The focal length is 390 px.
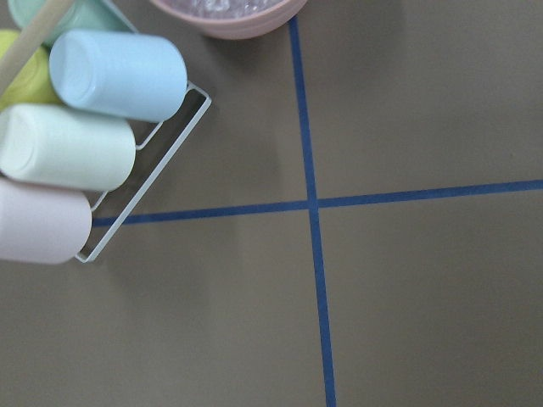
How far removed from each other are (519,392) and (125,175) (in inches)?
16.85

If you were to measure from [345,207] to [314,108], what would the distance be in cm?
11.1

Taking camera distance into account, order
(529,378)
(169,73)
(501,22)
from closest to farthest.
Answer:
(169,73)
(529,378)
(501,22)

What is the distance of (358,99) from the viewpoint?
42.2 centimetres

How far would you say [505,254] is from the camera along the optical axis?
0.40 metres

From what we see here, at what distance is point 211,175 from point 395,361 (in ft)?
0.89

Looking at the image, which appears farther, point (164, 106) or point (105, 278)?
point (105, 278)

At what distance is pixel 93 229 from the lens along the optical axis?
0.43 metres

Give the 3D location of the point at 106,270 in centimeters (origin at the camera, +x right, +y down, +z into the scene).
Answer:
(-18.0, 7.1, 42.9)

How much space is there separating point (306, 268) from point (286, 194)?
0.264ft

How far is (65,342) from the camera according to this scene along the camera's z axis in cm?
42.7

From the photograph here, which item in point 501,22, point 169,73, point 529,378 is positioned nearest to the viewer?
point 169,73

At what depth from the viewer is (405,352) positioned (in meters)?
0.40

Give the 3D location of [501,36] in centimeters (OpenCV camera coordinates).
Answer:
(24.3, -17.9, 41.4)

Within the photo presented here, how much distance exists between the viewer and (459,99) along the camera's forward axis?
41.3 centimetres

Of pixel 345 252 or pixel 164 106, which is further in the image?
pixel 345 252

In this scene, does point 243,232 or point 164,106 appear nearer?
point 164,106

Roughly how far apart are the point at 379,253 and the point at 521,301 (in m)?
0.15

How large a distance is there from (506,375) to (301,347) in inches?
8.01

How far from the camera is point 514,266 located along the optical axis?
39.6cm

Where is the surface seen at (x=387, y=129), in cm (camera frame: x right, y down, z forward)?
(12.2, -8.1, 41.7)

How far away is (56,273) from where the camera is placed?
43.4 centimetres

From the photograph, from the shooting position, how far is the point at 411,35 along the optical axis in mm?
422
